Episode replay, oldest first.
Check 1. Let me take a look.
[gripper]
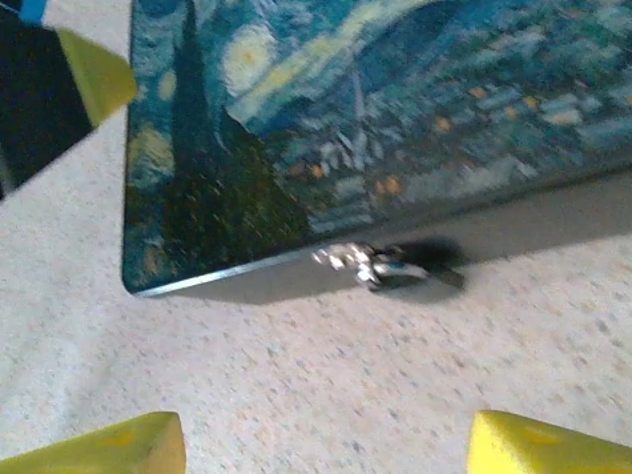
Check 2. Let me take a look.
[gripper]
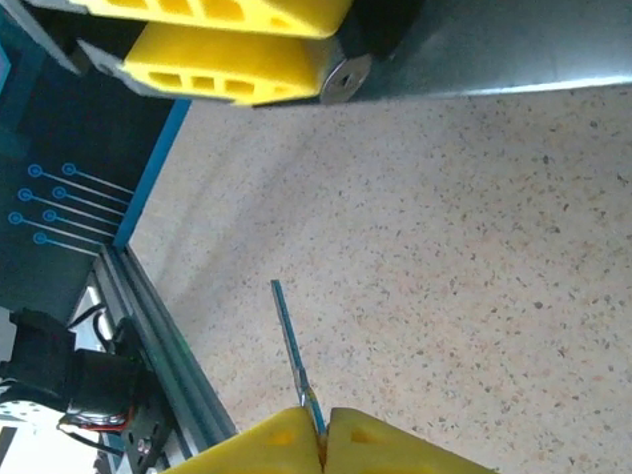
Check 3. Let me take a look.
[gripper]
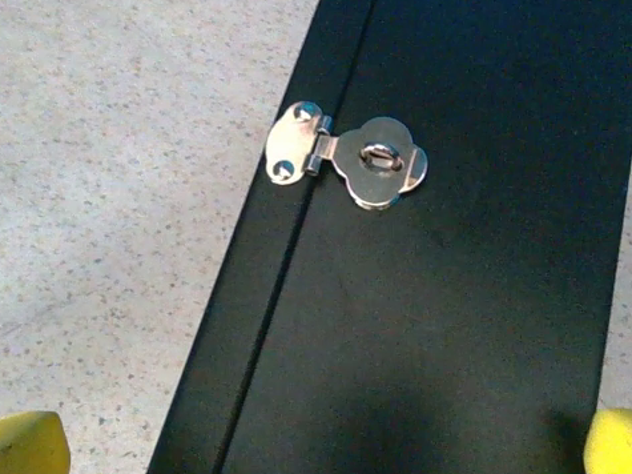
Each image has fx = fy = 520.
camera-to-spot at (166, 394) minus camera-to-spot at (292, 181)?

It's 169 mm deeper.

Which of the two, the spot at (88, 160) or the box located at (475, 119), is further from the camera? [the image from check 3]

It's the spot at (88, 160).

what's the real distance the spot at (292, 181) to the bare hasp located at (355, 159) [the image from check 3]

About 16 mm, straight-line.

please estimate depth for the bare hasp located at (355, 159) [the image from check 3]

The depth is 123 mm.

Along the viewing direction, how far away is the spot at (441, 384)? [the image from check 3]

108 mm or so.

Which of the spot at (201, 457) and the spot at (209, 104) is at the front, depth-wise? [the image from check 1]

The spot at (209, 104).

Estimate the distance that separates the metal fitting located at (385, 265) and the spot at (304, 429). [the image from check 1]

The distance is about 129 mm.

